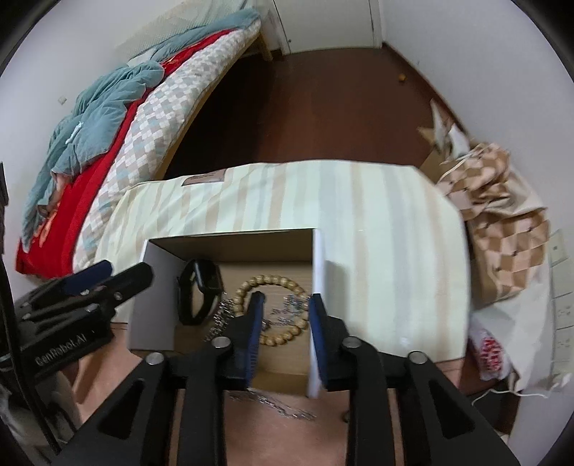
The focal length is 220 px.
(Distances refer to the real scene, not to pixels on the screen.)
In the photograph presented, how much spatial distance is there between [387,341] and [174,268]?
0.776 ft

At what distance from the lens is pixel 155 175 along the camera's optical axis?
46.9cm

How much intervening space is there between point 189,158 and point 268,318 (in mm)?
1142

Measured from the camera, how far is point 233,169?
0.307 m

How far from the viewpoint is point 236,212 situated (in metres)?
0.271

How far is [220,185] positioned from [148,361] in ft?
0.885

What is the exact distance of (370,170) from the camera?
0.245 metres

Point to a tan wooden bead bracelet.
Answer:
[277,309]

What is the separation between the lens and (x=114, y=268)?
0.951 feet

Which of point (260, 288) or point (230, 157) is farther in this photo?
point (230, 157)

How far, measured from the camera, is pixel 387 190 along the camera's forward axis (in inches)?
8.90

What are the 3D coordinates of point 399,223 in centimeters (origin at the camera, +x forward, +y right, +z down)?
(21.0, 12.0, -2.1)

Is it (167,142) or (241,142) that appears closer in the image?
(167,142)

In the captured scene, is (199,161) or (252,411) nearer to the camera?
(252,411)

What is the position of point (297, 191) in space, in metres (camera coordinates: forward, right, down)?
(0.262, 0.015, -0.063)

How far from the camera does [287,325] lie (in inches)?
8.02

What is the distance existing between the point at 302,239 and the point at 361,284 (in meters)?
0.078

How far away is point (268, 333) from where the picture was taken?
0.204 m
